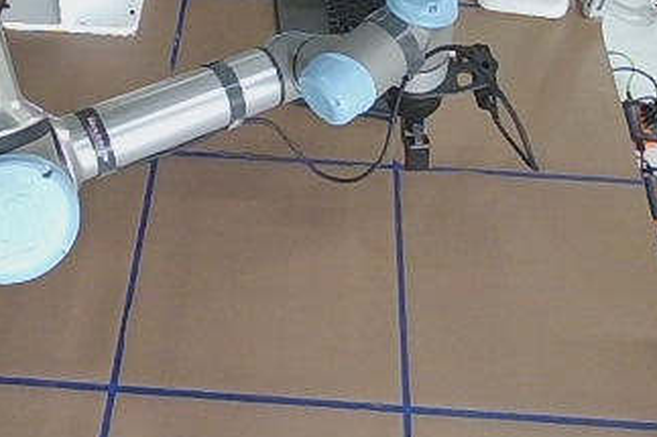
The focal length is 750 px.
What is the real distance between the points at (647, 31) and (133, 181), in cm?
111.9
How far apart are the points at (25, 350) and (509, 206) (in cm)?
76.6
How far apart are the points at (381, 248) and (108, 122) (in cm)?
51.6
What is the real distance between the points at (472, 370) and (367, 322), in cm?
15.7
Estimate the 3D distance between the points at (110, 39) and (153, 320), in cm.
57.5
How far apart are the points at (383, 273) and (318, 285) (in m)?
0.100
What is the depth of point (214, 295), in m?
1.105
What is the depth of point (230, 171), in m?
1.232
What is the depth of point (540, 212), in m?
1.190
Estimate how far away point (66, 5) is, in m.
1.396
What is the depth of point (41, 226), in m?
0.638
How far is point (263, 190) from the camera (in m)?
1.212
